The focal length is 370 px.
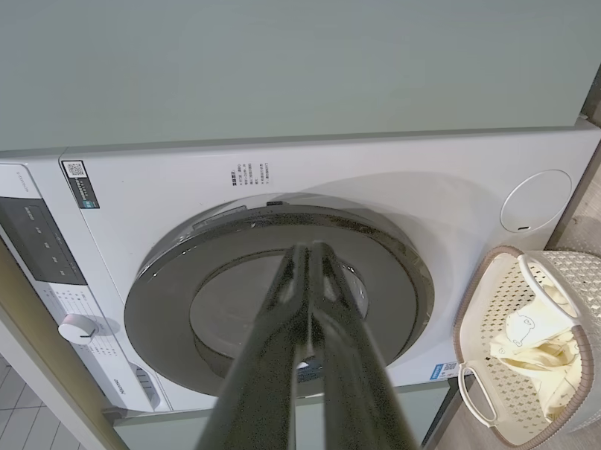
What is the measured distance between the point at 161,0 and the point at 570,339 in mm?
640

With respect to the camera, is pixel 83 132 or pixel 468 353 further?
pixel 468 353

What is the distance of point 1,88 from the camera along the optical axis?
34.7 cm

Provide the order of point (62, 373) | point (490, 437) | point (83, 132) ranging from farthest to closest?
1. point (490, 437)
2. point (62, 373)
3. point (83, 132)

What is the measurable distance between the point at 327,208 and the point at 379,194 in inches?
3.29

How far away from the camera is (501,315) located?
0.655 meters

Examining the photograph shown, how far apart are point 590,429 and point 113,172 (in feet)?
2.579

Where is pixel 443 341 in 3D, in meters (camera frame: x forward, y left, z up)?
(0.724, -0.284, -0.233)

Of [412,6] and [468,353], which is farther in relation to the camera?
[468,353]

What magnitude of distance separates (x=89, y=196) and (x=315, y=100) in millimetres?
286

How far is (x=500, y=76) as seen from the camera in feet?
1.317

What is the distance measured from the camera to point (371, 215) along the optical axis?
1.621 feet

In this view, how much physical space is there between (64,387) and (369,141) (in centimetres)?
65.0

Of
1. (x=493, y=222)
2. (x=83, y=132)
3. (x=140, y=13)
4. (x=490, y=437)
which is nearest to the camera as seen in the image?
(x=140, y=13)

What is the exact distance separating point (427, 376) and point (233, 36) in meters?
0.775

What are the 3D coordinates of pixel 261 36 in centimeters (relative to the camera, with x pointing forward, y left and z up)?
(34.9, 3.8, 18.5)

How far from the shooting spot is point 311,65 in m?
0.371

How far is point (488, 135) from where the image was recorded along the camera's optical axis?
44.9cm

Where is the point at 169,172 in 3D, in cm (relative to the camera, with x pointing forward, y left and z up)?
(42.5, 15.2, 6.1)

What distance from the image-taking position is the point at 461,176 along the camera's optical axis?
1.576 ft

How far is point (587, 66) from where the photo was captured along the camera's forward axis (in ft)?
1.330

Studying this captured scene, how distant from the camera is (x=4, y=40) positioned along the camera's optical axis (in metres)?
0.323

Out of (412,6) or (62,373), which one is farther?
(62,373)
